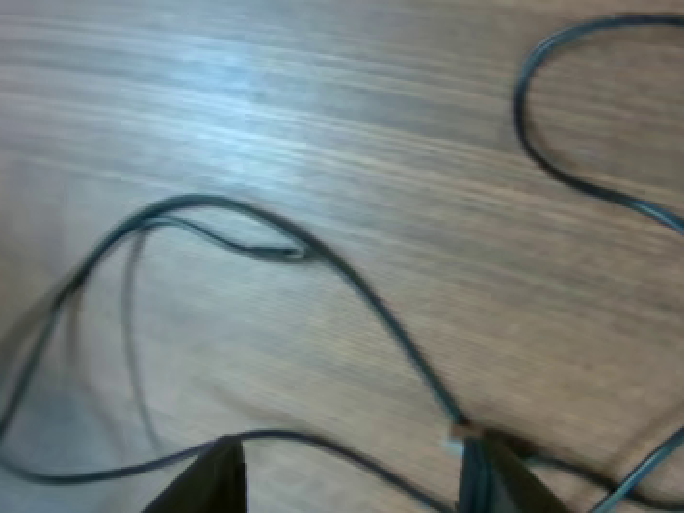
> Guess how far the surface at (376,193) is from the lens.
24.6 centimetres.
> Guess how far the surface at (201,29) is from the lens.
27.8 centimetres.
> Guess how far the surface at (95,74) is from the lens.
30.0 centimetres.
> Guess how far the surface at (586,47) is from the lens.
21.7 centimetres.
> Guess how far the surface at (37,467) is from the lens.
31.1 centimetres.
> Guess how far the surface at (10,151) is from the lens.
32.0 centimetres.
